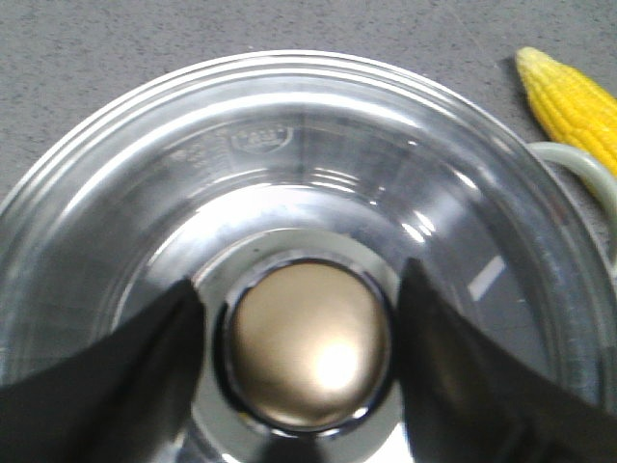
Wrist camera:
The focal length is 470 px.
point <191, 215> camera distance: 9.0 inches
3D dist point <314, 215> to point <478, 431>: 7.2 inches
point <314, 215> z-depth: 9.9 inches
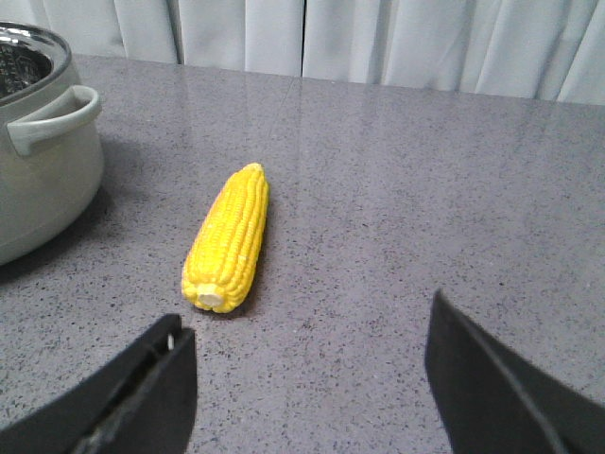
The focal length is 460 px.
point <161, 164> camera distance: 20.0 inches
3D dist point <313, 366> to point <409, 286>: 4.4 inches
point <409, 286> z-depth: 14.9 inches
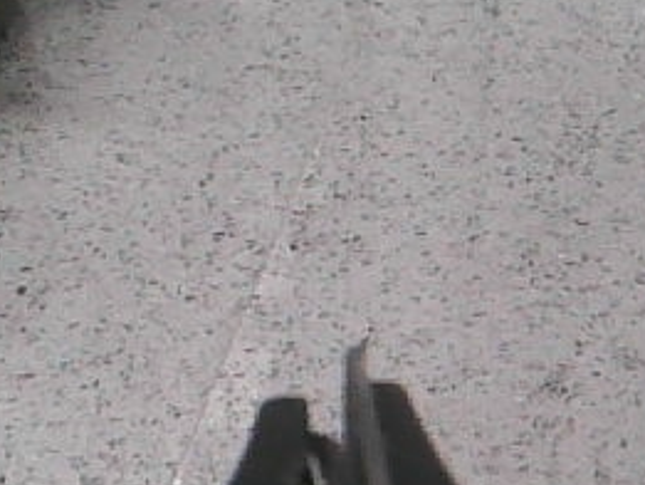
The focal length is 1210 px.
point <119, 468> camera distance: 11.6 inches
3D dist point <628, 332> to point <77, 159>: 6.7 inches
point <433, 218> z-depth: 13.9 inches
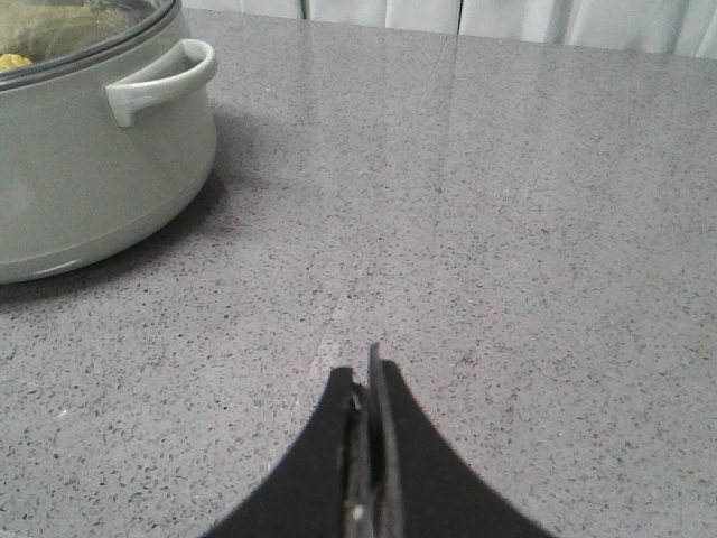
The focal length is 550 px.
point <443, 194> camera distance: 16.9 inches
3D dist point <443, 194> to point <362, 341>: 6.3 inches
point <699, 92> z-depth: 22.0 inches
